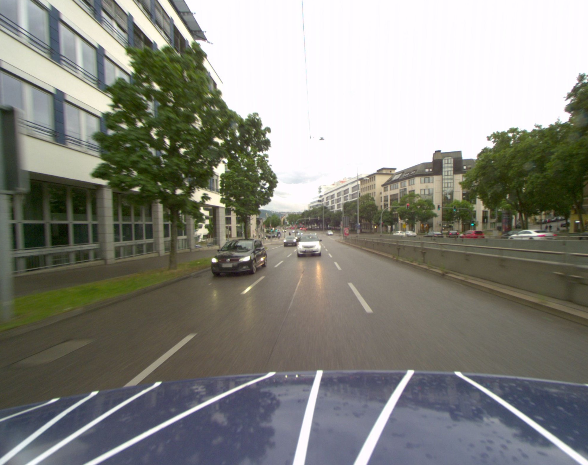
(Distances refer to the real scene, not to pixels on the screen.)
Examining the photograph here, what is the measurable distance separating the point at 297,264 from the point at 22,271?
12492 millimetres

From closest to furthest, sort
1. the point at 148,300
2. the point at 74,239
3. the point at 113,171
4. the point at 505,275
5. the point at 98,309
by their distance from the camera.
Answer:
the point at 505,275 < the point at 98,309 < the point at 148,300 < the point at 113,171 < the point at 74,239

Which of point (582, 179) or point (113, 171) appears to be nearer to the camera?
point (113, 171)

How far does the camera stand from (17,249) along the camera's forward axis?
13334mm

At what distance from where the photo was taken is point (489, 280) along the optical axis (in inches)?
259

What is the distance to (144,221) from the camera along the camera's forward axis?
22189 mm

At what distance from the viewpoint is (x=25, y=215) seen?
14.7 meters

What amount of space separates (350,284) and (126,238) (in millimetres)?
17865

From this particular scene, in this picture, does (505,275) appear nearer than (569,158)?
Yes

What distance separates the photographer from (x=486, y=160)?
1398 inches

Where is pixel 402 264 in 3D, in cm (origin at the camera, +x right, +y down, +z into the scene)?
(511, 148, 1204)

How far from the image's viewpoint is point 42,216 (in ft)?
47.3

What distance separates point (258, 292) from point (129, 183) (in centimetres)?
590

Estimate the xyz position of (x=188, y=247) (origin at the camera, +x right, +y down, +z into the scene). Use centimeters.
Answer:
(-929, 139, 2537)

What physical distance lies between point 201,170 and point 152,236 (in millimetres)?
14315

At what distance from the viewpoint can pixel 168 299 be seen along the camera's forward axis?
25.2 feet

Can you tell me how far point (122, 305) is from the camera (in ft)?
24.0

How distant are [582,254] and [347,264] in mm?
12107

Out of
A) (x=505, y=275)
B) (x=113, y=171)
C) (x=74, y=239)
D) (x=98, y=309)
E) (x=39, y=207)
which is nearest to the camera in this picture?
(x=505, y=275)

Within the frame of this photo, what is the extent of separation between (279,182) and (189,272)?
45.3 ft

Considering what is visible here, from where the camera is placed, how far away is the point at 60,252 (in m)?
13.2

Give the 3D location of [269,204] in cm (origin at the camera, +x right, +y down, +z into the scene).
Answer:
(-203, -247, 2445)

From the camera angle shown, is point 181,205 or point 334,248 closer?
point 181,205
